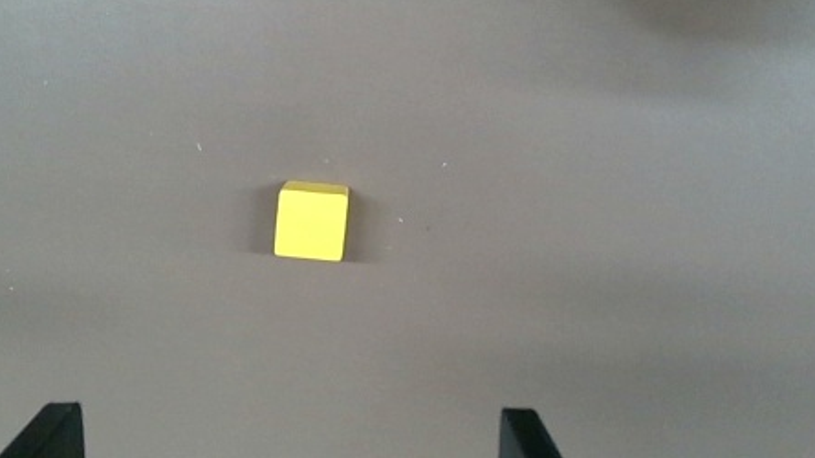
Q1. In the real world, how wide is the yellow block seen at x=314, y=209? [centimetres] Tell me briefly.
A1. The span of the yellow block seen at x=314, y=209 from edge to edge is 4.9 centimetres.

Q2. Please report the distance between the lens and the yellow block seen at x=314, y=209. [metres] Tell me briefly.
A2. From the viewpoint of this photo, the yellow block seen at x=314, y=209 is 0.509 metres away.

